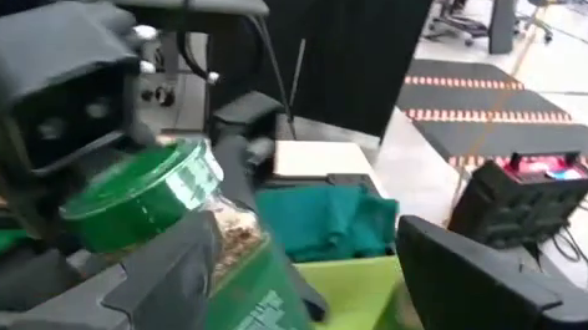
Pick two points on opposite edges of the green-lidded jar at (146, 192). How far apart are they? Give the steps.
Actual span ≈ 4.7 cm
Edge pixels: (74, 233), (212, 156)
Span in the image = √((212 − 74)² + (233 − 156)²) = 158 px
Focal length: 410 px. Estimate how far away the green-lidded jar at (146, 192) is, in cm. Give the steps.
Depth = focal length × actual span / span in the image = 410 × 4.7 / 158 = 12.2 cm
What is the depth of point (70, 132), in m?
0.149
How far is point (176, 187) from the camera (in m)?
0.119
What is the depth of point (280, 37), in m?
2.077
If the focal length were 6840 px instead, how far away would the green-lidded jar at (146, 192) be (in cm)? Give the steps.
Depth = focal length × actual span / span in the image = 6840 × 4.7 / 158 = 203.5 cm
